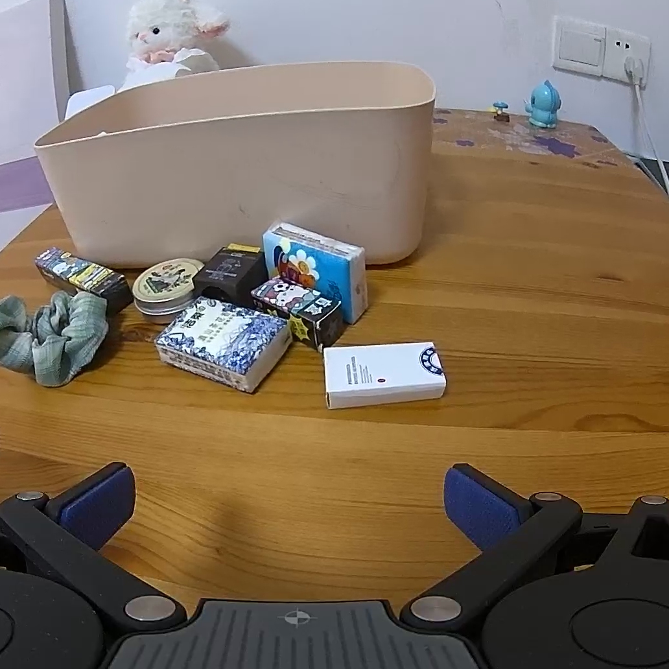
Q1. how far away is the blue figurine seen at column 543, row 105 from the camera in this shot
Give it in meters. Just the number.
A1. 0.561

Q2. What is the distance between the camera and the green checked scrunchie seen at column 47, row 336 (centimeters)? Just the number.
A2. 29.2

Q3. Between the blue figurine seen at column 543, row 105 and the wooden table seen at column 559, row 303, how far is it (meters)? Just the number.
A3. 0.456

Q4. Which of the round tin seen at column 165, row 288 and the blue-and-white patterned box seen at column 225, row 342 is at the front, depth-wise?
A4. blue-and-white patterned box

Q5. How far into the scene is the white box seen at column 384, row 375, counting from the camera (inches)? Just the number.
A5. 9.5

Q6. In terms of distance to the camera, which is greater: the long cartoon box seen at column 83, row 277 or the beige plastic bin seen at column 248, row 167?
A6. long cartoon box

